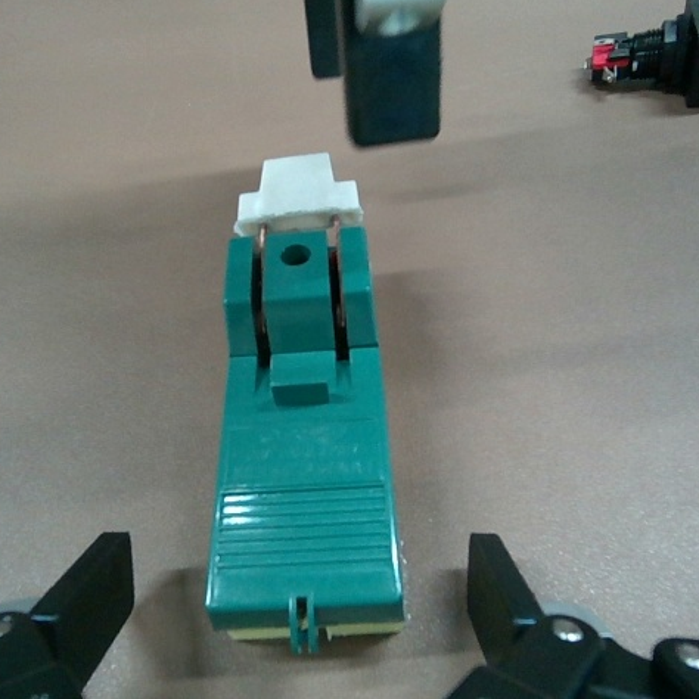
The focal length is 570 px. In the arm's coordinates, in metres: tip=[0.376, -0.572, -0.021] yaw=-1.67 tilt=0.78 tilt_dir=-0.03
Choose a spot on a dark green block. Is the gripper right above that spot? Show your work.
Dark green block: at (304, 480)
Spot straight below the gripper: (300, 567)
Offset right in the picture ≈ 0.006 m
Offset up in the picture ≈ 0.006 m
Picture right, in the arm's axes = (cos(yaw), sin(yaw)) = (cos(-1.67), sin(-1.67)) = (-0.099, -0.995)
Picture up, in the arm's axes = (-sin(yaw), cos(yaw)) = (0.995, -0.099)
Move = offset right × picture right + offset up × picture up = 0.006 × (-0.099, -0.995) + 0.006 × (0.995, -0.099) = (0.005, -0.007) m
Goal = tip + move = (0.376, -0.572) + (0.005, -0.007) = (0.381, -0.579) m
Distance to move = √(0.005² + (-0.007)²) = 0.009 m
Lined up (within 0.02 m)? 0.009 < 0.02, so yes
